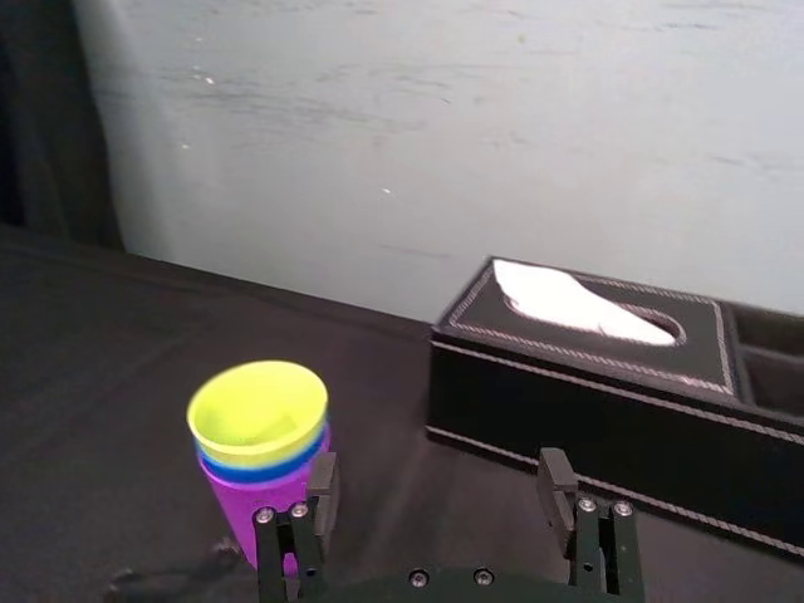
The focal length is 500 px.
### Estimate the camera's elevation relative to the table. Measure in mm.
262 millimeters

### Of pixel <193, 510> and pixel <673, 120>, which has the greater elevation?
pixel <673, 120>

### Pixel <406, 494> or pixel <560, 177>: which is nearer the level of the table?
pixel <406, 494>

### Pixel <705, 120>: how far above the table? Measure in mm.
177 millimeters

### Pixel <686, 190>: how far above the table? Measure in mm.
101 millimeters

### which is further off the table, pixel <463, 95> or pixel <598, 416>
pixel <463, 95>

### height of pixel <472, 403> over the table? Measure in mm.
47 millimeters

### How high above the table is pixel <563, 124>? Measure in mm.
160 millimeters

